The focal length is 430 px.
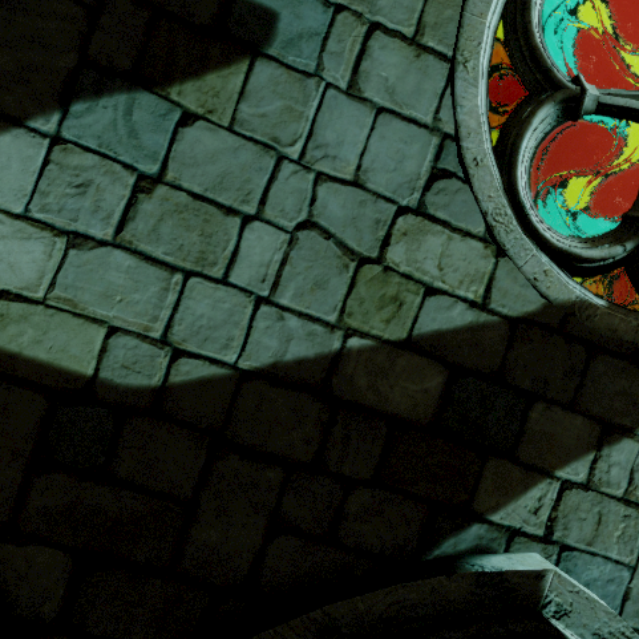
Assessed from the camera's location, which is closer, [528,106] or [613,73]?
[528,106]

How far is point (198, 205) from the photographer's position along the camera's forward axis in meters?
2.32

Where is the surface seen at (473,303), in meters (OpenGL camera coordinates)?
(0.89, 0.09, -2.38)

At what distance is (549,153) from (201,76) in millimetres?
8498

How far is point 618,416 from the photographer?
93.9 inches

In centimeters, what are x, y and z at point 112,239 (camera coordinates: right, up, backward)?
(-103, 39, -229)

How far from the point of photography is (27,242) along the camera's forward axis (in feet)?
7.44

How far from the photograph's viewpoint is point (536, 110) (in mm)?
2473

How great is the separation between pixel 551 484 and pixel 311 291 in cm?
181

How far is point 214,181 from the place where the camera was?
2326 millimetres

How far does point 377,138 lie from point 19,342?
2.12m

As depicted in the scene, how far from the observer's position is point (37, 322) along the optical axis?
2.25 metres

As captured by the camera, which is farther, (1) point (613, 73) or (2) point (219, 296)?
(1) point (613, 73)

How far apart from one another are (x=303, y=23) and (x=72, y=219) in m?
1.56

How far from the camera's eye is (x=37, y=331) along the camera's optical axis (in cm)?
225

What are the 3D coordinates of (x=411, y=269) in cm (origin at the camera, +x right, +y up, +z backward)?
(52, 27, -236)

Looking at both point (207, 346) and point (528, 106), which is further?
point (528, 106)

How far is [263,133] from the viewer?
235 cm

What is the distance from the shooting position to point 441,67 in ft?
7.90

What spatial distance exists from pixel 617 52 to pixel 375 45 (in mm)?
8882

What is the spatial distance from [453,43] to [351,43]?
569 mm
